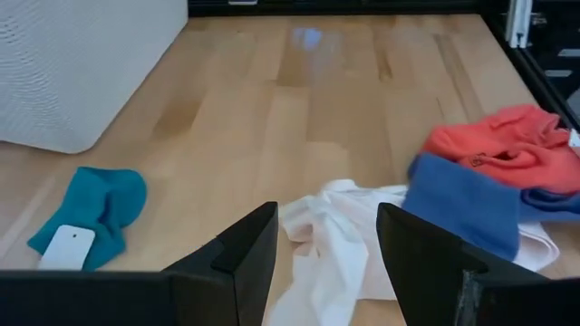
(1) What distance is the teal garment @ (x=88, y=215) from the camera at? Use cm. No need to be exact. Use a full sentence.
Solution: The teal garment @ (x=88, y=215) sits 25 centimetres from the camera.
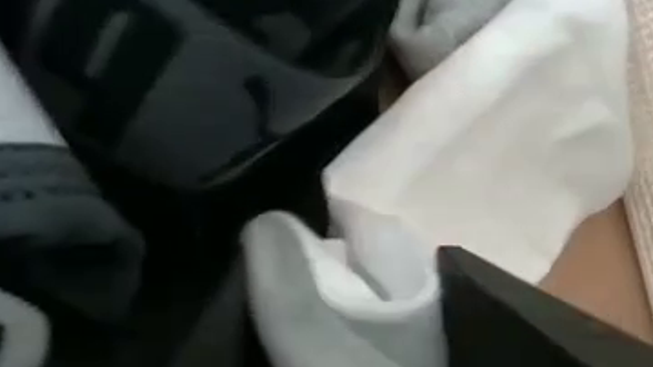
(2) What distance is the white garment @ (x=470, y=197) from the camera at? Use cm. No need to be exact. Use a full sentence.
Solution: The white garment @ (x=470, y=197) sits 14 centimetres from the camera.
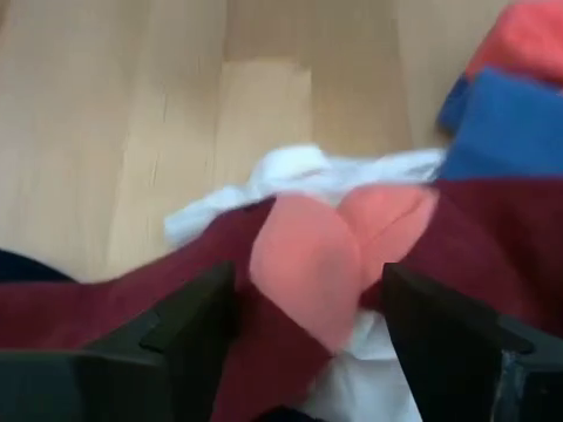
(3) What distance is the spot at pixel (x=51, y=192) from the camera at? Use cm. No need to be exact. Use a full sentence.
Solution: The spot at pixel (x=51, y=192) sits 18 centimetres from the camera.
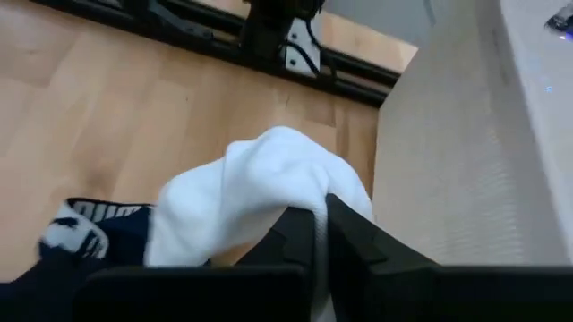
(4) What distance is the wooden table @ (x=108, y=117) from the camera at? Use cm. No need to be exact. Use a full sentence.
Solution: The wooden table @ (x=108, y=117) sits 29 centimetres from the camera.
